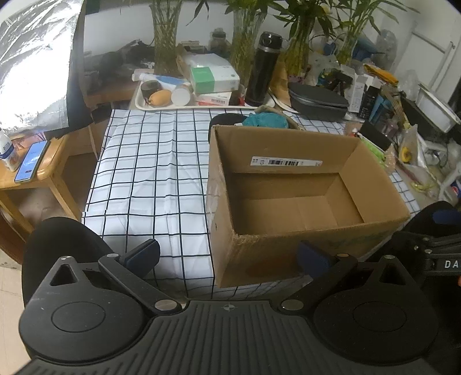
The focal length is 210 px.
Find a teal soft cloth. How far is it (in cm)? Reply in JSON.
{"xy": [266, 119], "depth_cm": 43.4}
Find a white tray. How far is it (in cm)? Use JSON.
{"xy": [140, 103], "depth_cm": 54.6}
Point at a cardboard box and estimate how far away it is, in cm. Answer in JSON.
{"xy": [281, 188], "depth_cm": 38.8}
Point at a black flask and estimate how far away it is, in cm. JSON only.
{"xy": [268, 51], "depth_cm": 48.5}
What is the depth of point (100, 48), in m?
0.843
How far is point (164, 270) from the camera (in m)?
0.304
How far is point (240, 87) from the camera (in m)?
0.614
